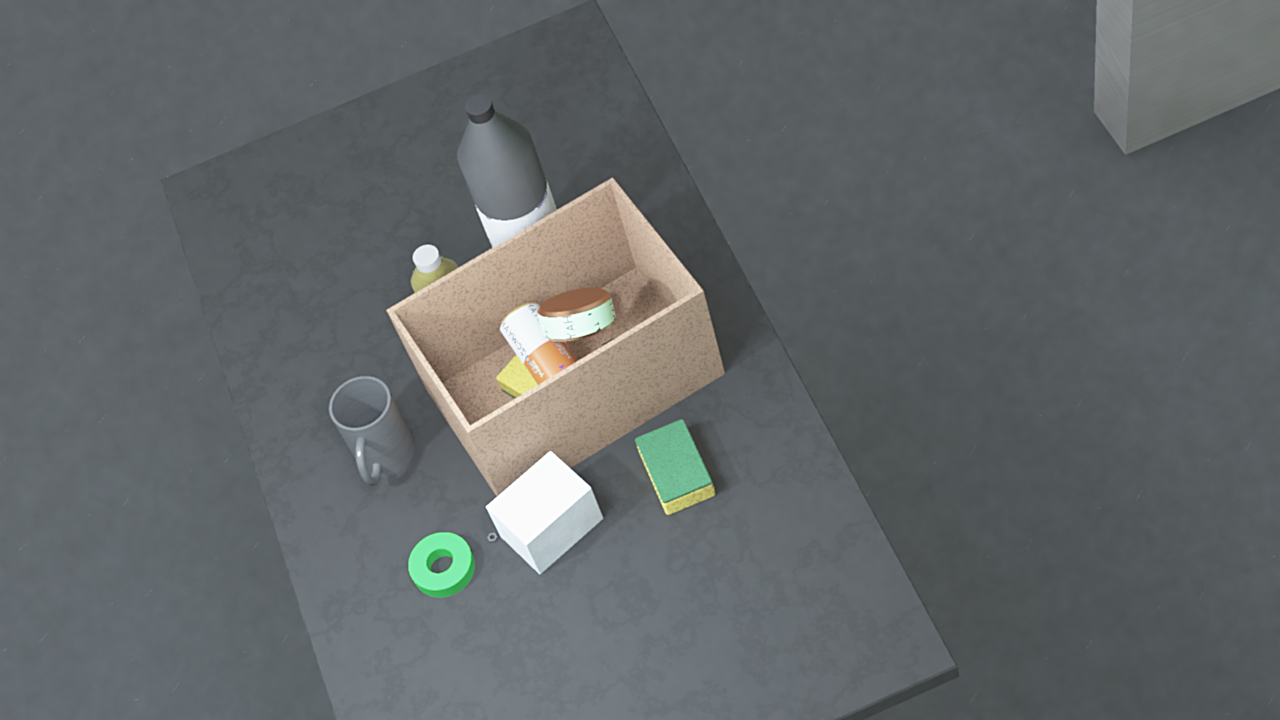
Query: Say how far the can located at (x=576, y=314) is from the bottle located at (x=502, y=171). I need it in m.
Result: 0.18m
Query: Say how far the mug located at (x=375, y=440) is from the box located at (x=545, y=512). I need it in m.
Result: 0.23m
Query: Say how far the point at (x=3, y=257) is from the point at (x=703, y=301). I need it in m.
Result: 1.80m
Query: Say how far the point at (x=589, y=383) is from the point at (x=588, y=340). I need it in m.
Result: 0.19m
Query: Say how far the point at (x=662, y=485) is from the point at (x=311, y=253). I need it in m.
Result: 0.61m
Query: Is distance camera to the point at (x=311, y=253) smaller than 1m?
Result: No
